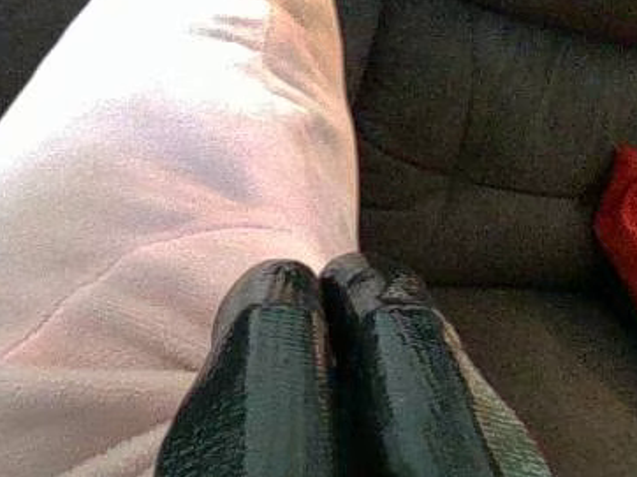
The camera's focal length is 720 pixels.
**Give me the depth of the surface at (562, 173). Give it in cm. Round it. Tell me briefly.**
About 90 cm from the camera.

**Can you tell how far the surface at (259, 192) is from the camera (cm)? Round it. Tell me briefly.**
Estimated at 16 cm.

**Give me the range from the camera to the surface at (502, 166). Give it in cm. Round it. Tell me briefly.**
About 85 cm from the camera.

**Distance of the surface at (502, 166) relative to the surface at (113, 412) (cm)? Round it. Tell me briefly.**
Roughly 79 cm in a straight line.

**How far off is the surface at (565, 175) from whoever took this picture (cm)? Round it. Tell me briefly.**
Depth: 91 cm.

